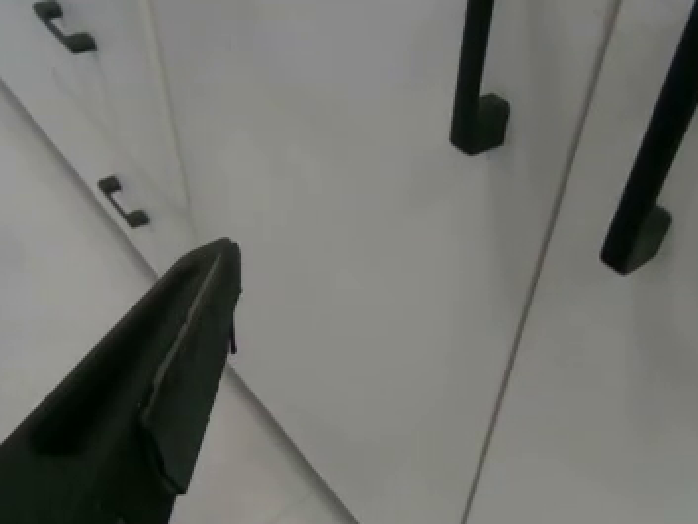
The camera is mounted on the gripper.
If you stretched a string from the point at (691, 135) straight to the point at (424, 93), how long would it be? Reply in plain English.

Best guess: 130 mm.

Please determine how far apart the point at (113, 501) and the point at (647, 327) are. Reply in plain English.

Around 206 mm, point to point.

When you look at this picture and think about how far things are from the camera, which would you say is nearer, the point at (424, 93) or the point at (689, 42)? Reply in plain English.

The point at (689, 42) is nearer.

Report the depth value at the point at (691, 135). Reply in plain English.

I'd say 187 mm.

